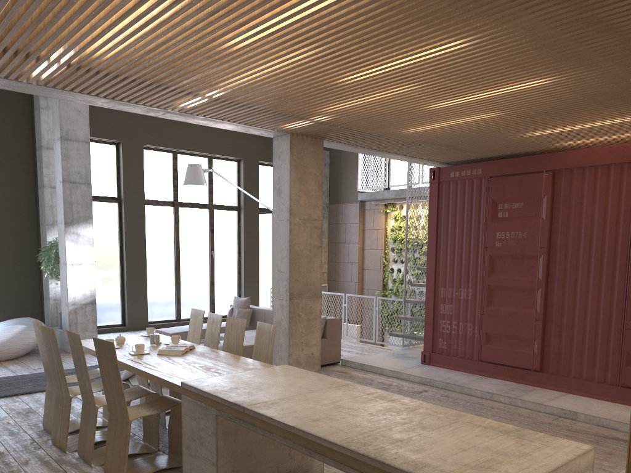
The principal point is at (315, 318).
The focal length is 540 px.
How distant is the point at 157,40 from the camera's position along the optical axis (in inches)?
138

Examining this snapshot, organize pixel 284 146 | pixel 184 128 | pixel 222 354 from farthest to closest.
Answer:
pixel 184 128 > pixel 284 146 > pixel 222 354

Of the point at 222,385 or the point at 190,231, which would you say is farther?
the point at 190,231

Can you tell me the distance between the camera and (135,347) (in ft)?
17.5

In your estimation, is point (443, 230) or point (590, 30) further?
point (443, 230)

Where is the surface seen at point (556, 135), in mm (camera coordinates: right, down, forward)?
(2763, -2099, 6205)

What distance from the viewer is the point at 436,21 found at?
3.21m

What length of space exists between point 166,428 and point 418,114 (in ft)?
13.6

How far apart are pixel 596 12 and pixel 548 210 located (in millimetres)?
4248

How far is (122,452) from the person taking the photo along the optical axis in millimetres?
4396

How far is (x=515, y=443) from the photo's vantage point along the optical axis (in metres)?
2.83

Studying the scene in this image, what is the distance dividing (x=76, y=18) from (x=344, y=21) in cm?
159

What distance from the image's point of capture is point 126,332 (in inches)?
485

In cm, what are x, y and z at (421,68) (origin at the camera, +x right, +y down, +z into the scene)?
(79, -185, 400)

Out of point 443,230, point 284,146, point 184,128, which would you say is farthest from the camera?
point 184,128

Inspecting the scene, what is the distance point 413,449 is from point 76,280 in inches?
339

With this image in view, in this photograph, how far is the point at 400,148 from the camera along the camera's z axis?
279 inches

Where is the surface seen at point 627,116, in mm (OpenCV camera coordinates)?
(3067, -1984, 5310)

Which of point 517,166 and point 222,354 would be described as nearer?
point 222,354

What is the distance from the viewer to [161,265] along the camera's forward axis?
13131 mm

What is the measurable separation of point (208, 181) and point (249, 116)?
8.58 metres

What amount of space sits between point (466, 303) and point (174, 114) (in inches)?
193

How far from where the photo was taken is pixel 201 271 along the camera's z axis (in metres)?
13.9
